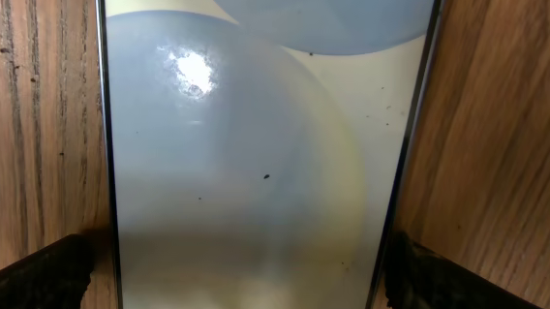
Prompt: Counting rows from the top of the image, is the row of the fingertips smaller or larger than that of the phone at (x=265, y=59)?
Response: larger

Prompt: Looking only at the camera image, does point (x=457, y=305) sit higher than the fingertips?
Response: no

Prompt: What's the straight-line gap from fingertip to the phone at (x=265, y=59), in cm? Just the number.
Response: 5.8

